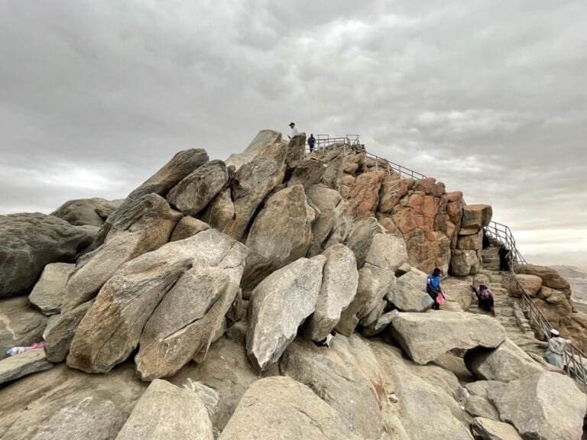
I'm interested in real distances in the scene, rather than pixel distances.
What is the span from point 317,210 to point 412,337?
7.93 m

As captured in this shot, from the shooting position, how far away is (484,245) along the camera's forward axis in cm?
4028

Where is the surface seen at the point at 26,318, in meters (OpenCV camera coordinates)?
(-9.82, 3.64, 10.06)

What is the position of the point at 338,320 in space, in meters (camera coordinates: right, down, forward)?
(1.85, 4.10, 11.16)

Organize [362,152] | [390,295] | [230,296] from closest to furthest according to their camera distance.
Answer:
[230,296] → [390,295] → [362,152]

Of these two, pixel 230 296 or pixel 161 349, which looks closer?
pixel 161 349

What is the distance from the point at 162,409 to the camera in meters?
5.82

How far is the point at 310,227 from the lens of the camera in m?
14.3

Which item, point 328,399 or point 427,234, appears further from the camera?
point 427,234

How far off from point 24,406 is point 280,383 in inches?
230

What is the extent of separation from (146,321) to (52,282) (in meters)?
6.31

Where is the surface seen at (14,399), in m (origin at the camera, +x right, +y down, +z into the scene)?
(-6.52, 4.20, 6.39)

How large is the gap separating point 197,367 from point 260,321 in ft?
7.39

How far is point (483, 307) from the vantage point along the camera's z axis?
87.4 ft

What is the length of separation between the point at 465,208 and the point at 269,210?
3642cm

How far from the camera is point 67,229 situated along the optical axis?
13.1 m

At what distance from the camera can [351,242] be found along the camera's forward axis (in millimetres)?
15820

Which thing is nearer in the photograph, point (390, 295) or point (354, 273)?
point (354, 273)

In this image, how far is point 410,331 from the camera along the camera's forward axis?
13.1 metres

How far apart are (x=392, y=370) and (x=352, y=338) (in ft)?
6.55

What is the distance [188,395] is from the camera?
6.43 metres

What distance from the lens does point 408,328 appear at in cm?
1324

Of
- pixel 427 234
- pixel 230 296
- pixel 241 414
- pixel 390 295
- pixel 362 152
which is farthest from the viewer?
pixel 362 152
